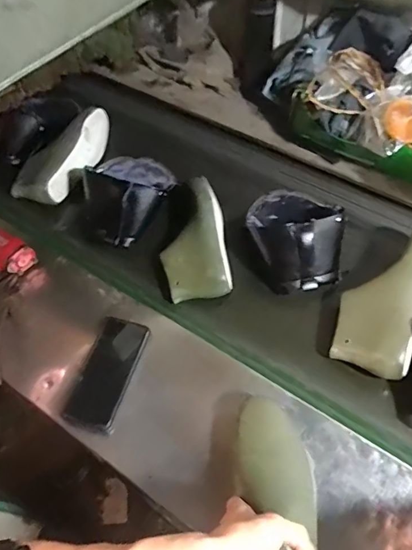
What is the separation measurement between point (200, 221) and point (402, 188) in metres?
0.440

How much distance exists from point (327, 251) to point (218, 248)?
0.189 metres

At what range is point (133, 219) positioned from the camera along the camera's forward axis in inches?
33.53

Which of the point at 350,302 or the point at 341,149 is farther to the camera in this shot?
the point at 341,149

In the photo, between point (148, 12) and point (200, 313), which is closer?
point (200, 313)

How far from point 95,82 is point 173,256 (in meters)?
0.634

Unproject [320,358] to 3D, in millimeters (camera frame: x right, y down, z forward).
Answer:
(192, 138, 734)

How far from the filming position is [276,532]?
1.366 ft

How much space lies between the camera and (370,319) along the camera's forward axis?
684 millimetres

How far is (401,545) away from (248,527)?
372 millimetres

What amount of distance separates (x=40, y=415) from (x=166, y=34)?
4.132 ft

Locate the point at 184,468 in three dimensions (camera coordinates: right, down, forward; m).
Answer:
(-0.029, 0.264, 0.610)

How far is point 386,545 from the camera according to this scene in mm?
642

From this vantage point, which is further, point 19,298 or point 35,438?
point 35,438

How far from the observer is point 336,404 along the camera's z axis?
0.672 m

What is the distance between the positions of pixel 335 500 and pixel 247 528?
8.82 inches

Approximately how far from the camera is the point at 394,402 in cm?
68.7

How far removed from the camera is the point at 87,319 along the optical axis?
763mm

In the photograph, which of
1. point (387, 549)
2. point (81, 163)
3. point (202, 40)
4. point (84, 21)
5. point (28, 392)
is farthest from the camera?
point (202, 40)

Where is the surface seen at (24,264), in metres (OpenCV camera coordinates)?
(-0.338, -0.019, 0.842)

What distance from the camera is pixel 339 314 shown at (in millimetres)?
718

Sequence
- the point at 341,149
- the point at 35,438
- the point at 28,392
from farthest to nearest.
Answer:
the point at 35,438
the point at 341,149
the point at 28,392

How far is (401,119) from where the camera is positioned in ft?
2.661
